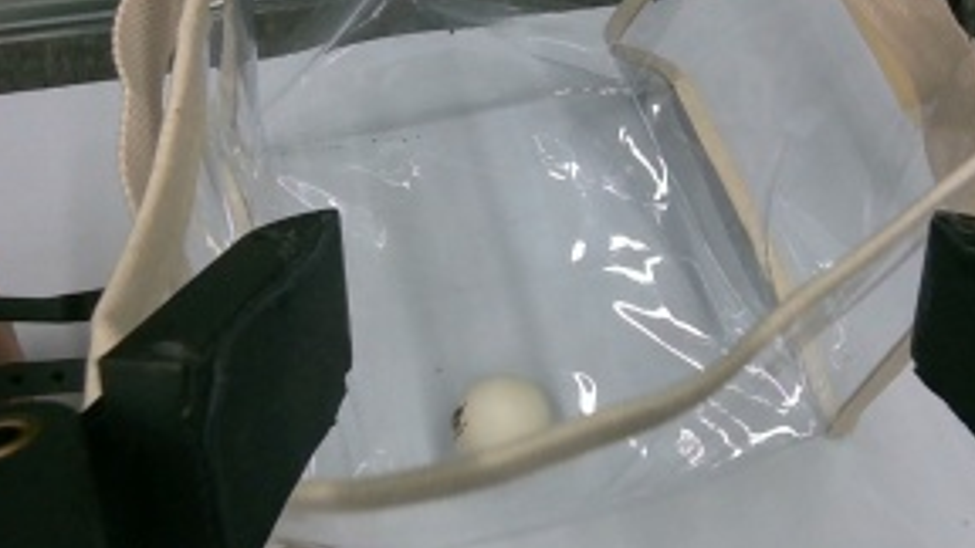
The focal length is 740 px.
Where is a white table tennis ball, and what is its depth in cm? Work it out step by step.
Location: (506, 411)
Endpoints: (454, 424), (544, 394)
Span in pixels = √((544 - 454)² + (424 - 394)²) = 95 px
Actual span ≈ 4.1 cm
Depth = focal length · actual span / span in pixels = 740 · 4.1 / 95 = 31.9 cm
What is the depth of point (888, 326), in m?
0.365
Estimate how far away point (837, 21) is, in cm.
45.3
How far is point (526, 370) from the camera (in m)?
0.333
